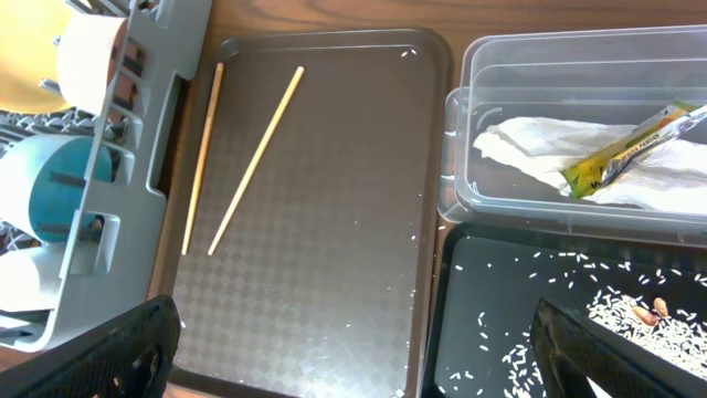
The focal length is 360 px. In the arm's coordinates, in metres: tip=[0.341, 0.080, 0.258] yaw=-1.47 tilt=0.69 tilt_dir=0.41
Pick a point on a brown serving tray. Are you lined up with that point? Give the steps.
Brown serving tray: pixel (303, 304)
Where the gripper would land if lowered straight down: (419, 293)
Offset right in the picture: about -0.119 m
Offset up in the picture: about -0.012 m
Picture right, in the arm's axes = (cos(yaw), sin(yaw)) = (cos(-1.47), sin(-1.47)) = (0.101, -0.995)
Picture up, in the arm's axes = (-sin(yaw), cos(yaw)) = (0.995, 0.101)
Move = offset right * picture right + offset up * picture up = -0.119 * (0.101, -0.995) + (-0.012) * (0.995, 0.101) = (-0.024, 0.117) m
New position = tip + move = (0.341, 0.080) + (-0.024, 0.117) = (0.317, 0.197) m
Distance to move = sqrt((-0.024)^2 + 0.117^2) = 0.119 m
Lined up (within 0.02 m)? 0.119 >= 0.02, so no
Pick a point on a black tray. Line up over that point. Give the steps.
Black tray: pixel (494, 291)
Where the gripper would land if lowered straight down: (419, 293)
Offset right in the picture: about 0.068 m
Offset up in the picture: about 0.003 m
Picture right, in the arm's axes = (cos(yaw), sin(yaw)) = (cos(-1.47), sin(-1.47)) = (0.101, -0.995)
Picture up, in the arm's axes = (-sin(yaw), cos(yaw)) = (0.995, 0.101)
Move = offset right * picture right + offset up * picture up = 0.068 * (0.101, -0.995) + 0.003 * (0.995, 0.101) = (0.010, -0.067) m
New position = tip + move = (0.341, 0.080) + (0.010, -0.067) = (0.351, 0.013) m
Distance to move = sqrt(0.010^2 + (-0.067)^2) = 0.068 m
Lined up to begin with (within 0.02 m)? 0.068 >= 0.02, so no
